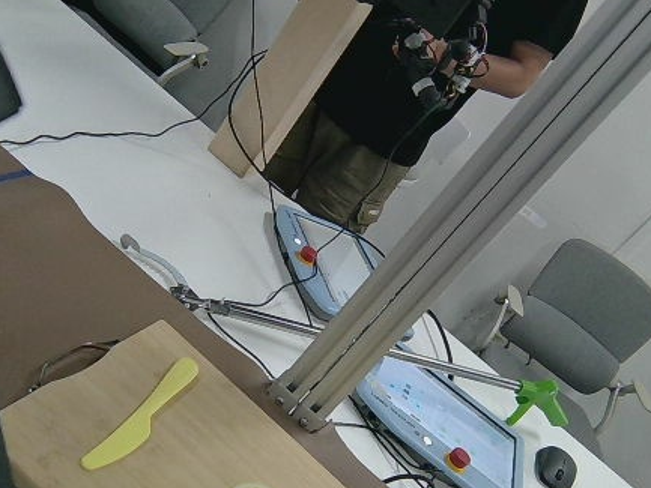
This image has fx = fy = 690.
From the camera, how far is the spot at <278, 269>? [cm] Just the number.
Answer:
117.7
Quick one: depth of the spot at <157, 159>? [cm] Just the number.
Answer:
121.8
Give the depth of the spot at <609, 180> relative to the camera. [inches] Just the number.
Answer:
94.3
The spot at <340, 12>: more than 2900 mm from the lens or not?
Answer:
no
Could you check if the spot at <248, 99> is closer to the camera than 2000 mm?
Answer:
yes
